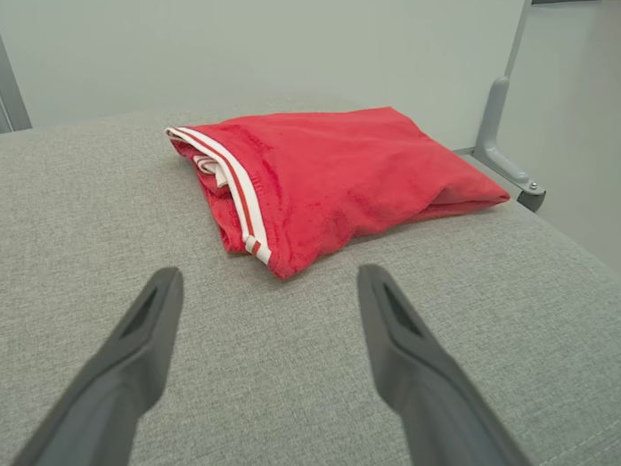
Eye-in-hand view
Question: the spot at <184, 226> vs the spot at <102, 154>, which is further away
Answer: the spot at <102, 154>

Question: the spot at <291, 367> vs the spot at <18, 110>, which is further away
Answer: the spot at <18, 110>

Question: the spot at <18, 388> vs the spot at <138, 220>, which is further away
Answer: the spot at <138, 220>

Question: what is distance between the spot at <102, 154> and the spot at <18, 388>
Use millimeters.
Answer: 232 millimetres

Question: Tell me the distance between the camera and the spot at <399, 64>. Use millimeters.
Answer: 906 millimetres

